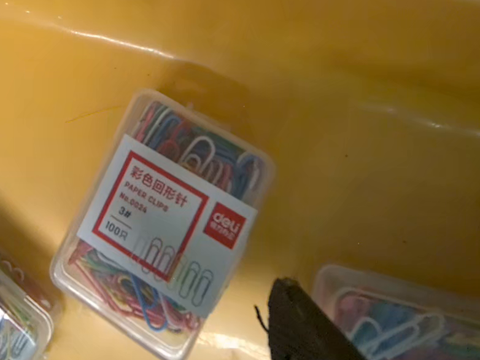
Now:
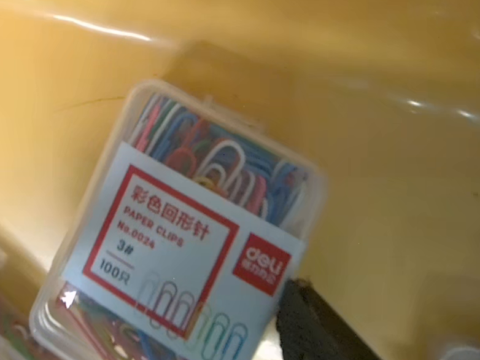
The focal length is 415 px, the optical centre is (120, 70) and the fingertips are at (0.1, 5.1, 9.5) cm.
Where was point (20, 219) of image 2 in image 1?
[9, 179]
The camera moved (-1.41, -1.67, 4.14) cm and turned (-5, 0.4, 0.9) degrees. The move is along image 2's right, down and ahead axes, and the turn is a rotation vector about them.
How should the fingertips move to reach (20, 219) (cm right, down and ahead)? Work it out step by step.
In image 1: (9, 179)
Lens distortion: small
Corrected for the turn = (9, 179) rotated by (5, -0.4, -0.9) degrees = (9, 143)
Shift in y = 143 - 219 = -76 px
Pixels from centre = 143 - 70 = 73 px
Depth = (focal length * move down - pixels from centre * move ahead) / shift = (415 * (-1.67) - 73 * 4.14) / (-76) = (-693.05 - 302.22) / (-76) = -995.27 / (-76) = 13.1 cm
Right of the camera ~ -3.2 cm
Down from the camera ~ 4.4 cm
Offset = (right, down, depth) - fingertips = (-3.2, 4.4, 13.1) - (0.1, 5.1, 9.5) = (-3.3, -0.7, 3.6) cm
Would closing now pinch that exact spot? no
